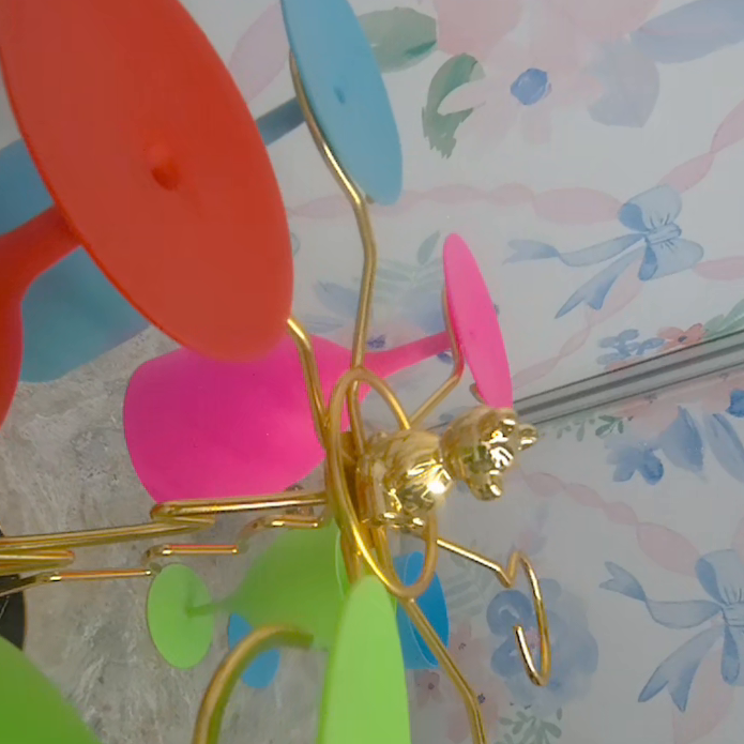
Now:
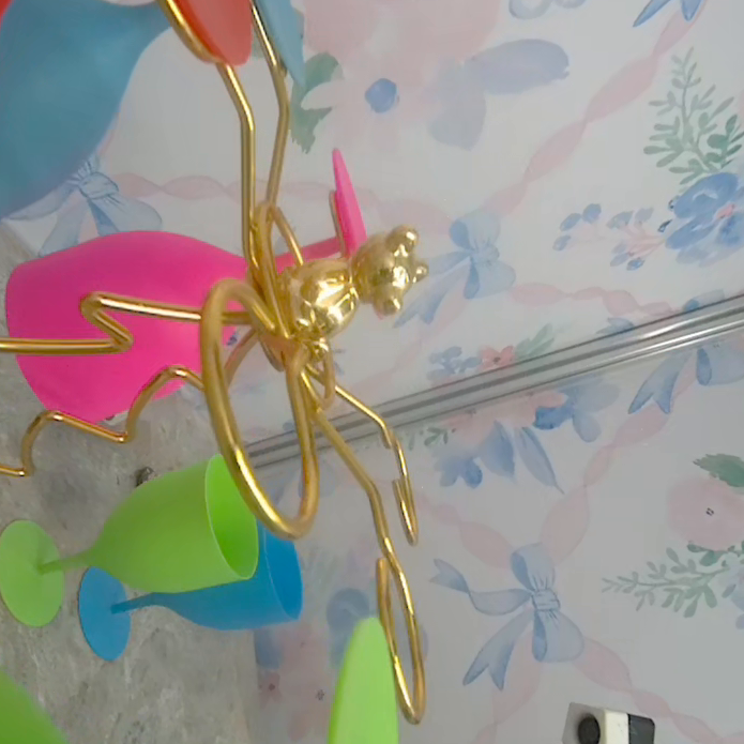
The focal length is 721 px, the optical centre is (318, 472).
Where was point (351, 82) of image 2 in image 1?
[494, 79]
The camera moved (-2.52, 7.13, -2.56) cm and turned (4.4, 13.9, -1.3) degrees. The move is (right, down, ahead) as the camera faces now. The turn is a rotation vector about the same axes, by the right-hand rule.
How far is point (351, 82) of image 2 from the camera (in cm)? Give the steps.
Match in image 1: (494, 79)
Lens distortion: small, but non-square pixels can throw off triangulation
Estimated depth ≈ 58.1 cm
